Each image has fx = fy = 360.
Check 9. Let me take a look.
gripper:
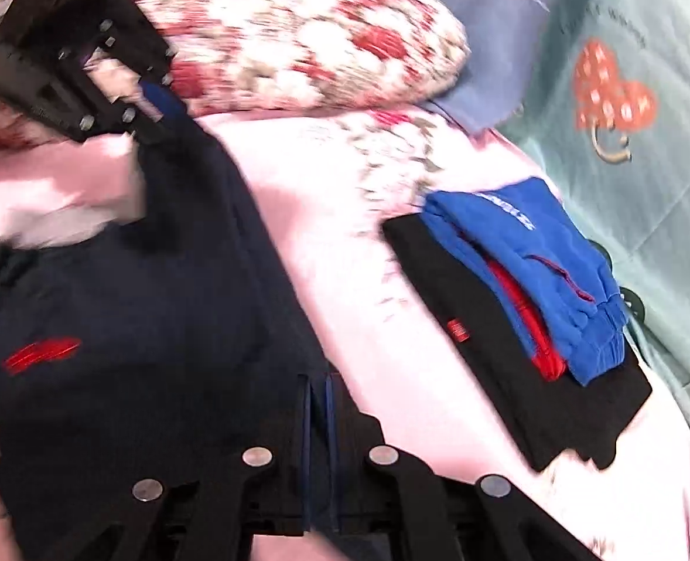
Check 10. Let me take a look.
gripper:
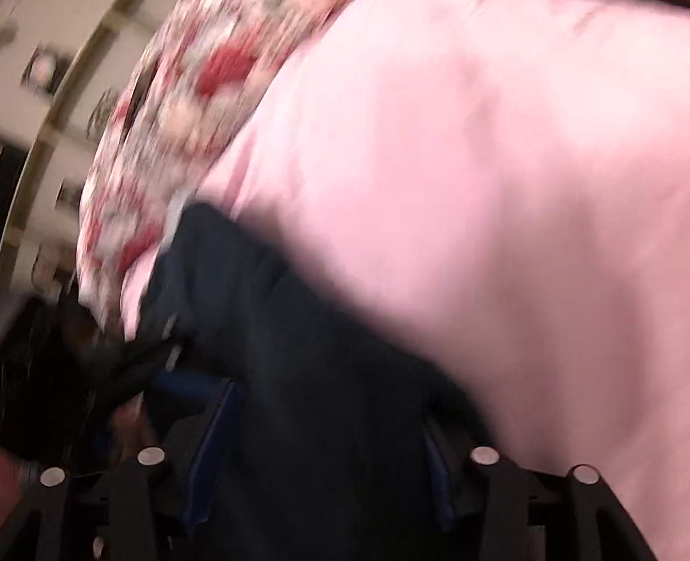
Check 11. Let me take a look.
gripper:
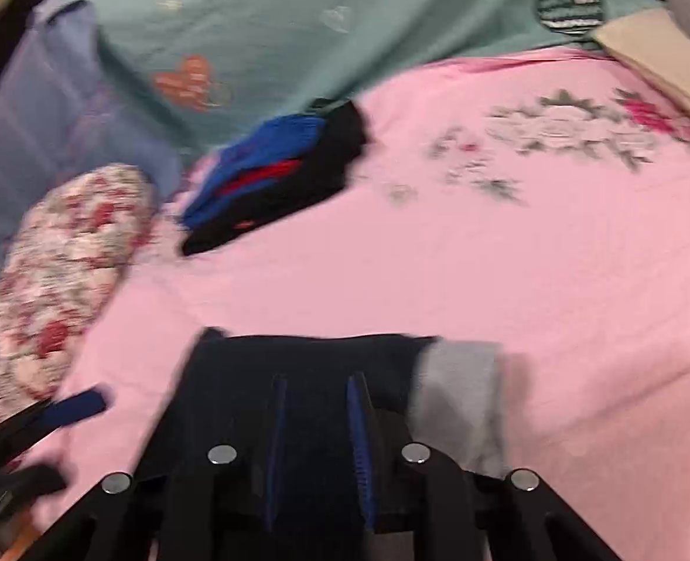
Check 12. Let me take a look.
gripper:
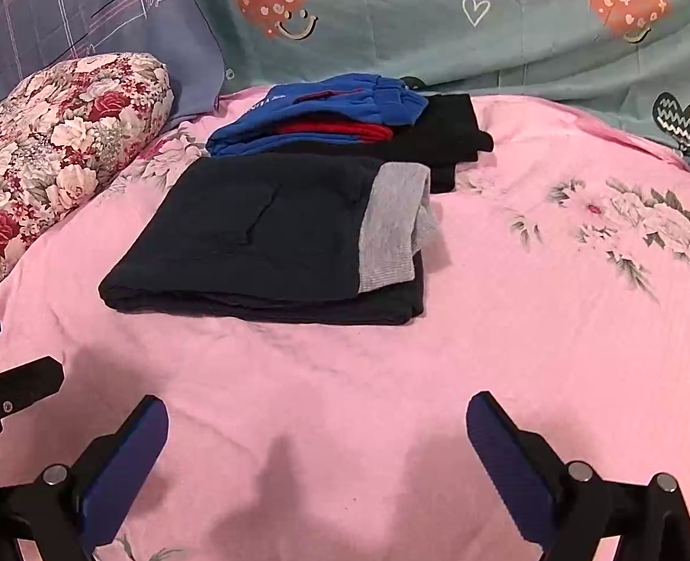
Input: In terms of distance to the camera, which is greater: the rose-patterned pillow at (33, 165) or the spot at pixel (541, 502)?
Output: The rose-patterned pillow at (33, 165), I'd say.
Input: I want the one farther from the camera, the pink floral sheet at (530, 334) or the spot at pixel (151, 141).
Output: The spot at pixel (151, 141), by depth.
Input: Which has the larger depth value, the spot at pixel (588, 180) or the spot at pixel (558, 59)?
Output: It's the spot at pixel (558, 59).
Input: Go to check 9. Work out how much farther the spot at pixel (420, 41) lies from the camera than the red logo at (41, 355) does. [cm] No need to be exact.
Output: 26 cm farther.
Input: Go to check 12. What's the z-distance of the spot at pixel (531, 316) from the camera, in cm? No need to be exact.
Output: That's 22 cm.
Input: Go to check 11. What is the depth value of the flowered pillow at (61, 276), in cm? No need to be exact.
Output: 54 cm or so.
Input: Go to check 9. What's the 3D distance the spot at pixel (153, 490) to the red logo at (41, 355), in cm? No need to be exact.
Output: ~20 cm
